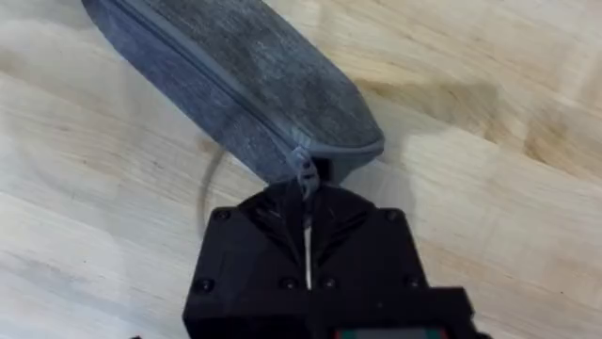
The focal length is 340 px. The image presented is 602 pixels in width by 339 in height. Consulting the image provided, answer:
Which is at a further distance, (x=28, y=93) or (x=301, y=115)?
(x=28, y=93)

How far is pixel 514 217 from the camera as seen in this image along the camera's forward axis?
0.893ft

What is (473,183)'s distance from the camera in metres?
0.27

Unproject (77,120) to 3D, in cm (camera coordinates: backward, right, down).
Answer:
(-26.7, -17.7, -3.5)

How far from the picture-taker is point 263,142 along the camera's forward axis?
0.21 metres

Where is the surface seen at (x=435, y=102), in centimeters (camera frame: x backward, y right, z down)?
(-26.1, 9.9, -4.8)

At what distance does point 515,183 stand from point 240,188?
0.709 ft

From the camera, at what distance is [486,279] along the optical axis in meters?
0.28

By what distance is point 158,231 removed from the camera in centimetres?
27.8

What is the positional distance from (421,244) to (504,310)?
0.295 feet

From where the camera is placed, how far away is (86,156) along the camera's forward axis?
0.887 feet

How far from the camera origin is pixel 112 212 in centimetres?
27.6

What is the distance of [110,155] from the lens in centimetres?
27.0

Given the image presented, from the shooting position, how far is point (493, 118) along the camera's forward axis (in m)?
0.26

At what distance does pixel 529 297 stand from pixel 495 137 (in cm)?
13.6

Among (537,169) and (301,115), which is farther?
(537,169)

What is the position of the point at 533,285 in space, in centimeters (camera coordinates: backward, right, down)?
(-27.9, 18.6, 9.9)

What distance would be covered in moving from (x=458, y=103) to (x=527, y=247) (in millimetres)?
129

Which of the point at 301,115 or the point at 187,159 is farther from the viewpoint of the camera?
the point at 187,159

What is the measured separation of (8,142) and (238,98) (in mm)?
208

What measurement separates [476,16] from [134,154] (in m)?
0.28
